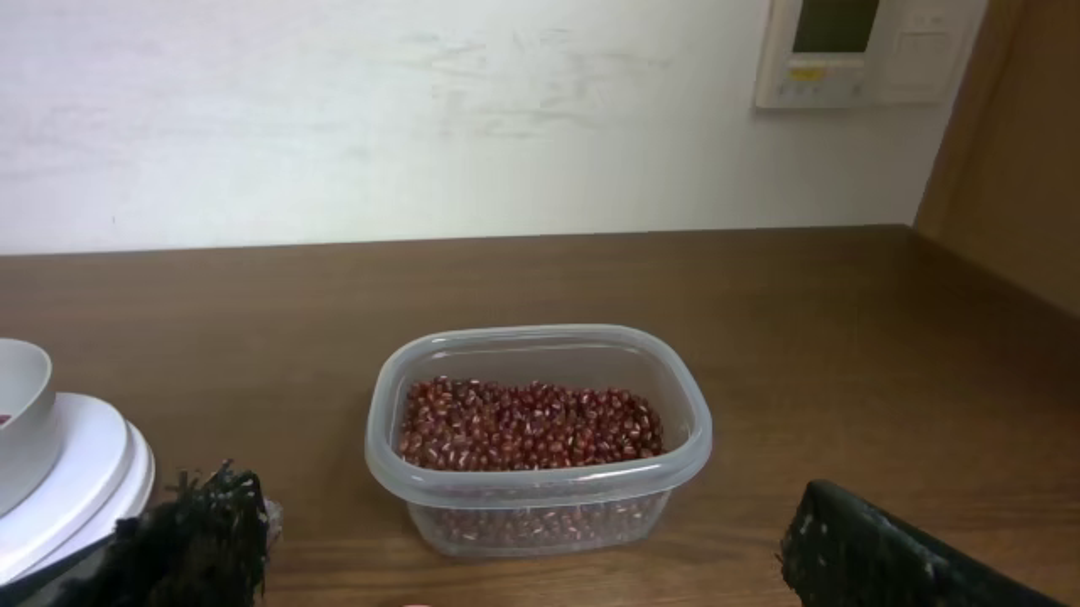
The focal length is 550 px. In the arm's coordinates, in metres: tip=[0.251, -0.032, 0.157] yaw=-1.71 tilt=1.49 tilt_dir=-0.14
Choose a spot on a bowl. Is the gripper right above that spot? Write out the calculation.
Bowl: at (39, 437)
Going straight down, the gripper lands: below the picture
Gap right in the picture ~ -0.231 m
Gap up in the picture ~ 0.121 m
Picture right, in the arm's axes = (cos(yaw), sin(yaw)) = (cos(-1.71), sin(-1.71)) = (-0.139, -0.990)
Picture up, in the arm's axes = (-sin(yaw), cos(yaw)) = (0.990, -0.139)
Move = gap right * picture right + gap up * picture up = -0.231 * (-0.139, -0.990) + 0.121 * (0.990, -0.139) = (0.152, 0.212) m
New position = tip + move = (0.251, -0.032) + (0.152, 0.212) = (0.403, 0.180) m
Distance to move = sqrt(0.152**2 + 0.212**2) = 0.261 m
Lined up (within 0.02 m)? 0.261 >= 0.02, so no
